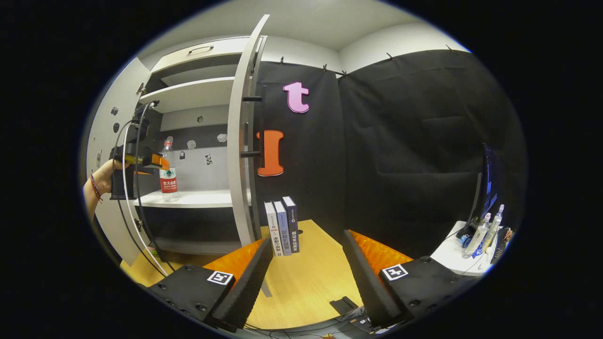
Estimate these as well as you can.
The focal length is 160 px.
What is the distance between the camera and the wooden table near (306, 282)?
Estimated at 16.5 in.

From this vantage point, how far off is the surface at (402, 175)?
Its depth is about 29.3 in.

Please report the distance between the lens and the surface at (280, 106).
35.7 in, roughly.

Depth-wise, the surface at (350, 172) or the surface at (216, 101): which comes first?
The surface at (216, 101) is in front.

